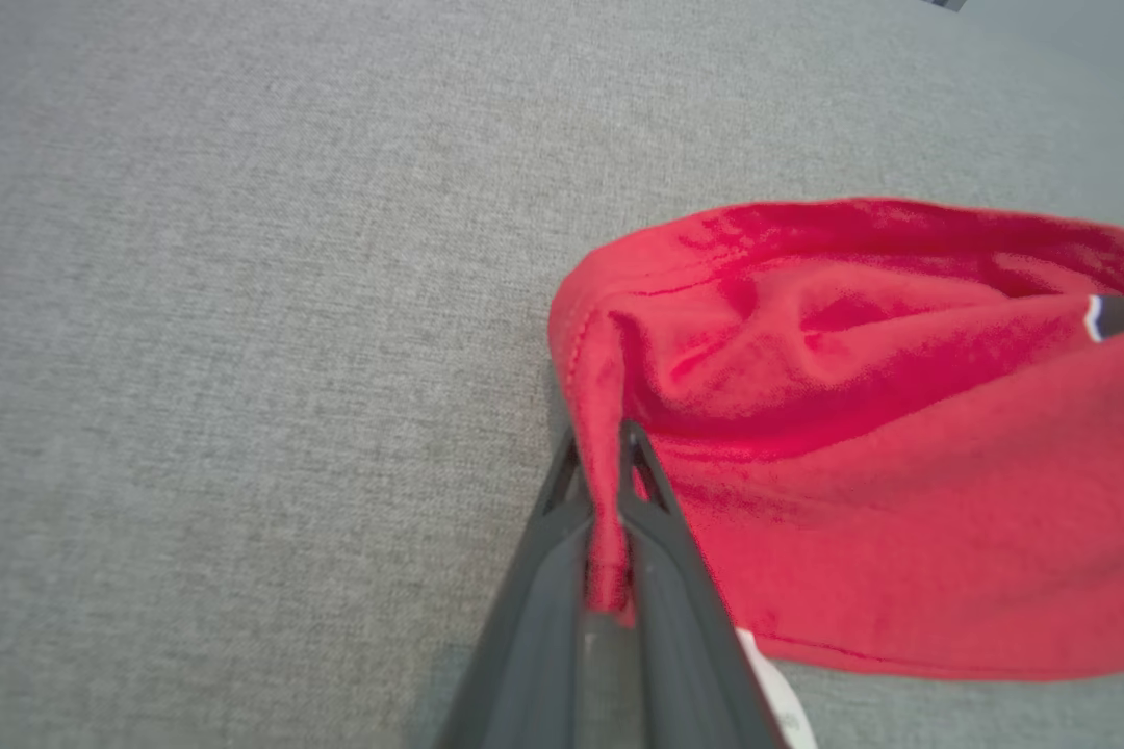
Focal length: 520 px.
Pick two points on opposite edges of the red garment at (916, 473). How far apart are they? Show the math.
Physical size: about 12.3 cm
Edge pixels: (916, 203), (916, 674)
Apparent size = 674 - 203 = 471 px
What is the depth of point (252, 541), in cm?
9.8
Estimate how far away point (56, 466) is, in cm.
9.6
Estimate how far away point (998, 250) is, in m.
0.156
